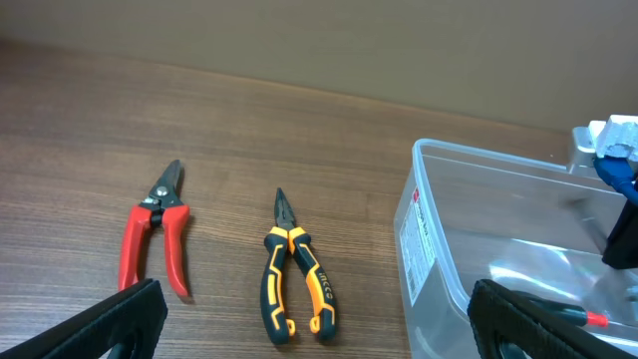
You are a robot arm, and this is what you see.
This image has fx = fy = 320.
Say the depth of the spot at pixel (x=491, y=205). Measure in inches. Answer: 13.3in
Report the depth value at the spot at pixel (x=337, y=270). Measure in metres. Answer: 0.296m
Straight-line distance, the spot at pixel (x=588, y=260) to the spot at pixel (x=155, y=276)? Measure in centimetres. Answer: 45.1cm
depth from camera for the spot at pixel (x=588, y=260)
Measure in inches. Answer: 14.3in
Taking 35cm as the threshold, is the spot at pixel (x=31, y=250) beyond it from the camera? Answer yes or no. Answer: No
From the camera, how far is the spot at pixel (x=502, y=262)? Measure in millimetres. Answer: 337mm
